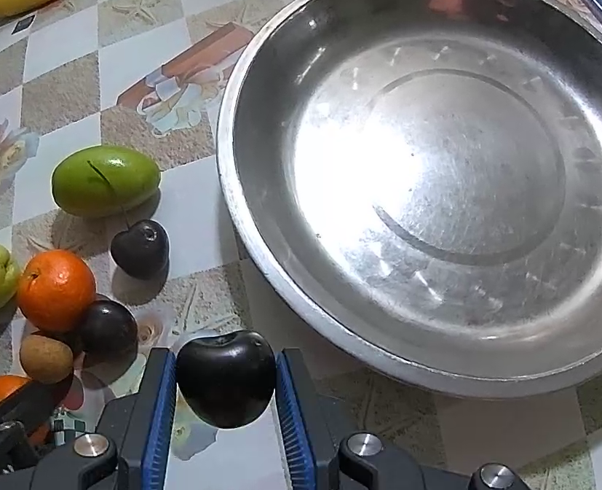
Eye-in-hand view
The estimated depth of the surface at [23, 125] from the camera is 10 inches.
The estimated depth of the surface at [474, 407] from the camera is 7 inches.
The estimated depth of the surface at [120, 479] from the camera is 3 inches.
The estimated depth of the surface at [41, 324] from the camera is 7 inches.
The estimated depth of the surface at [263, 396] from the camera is 5 inches.
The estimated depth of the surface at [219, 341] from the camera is 5 inches.
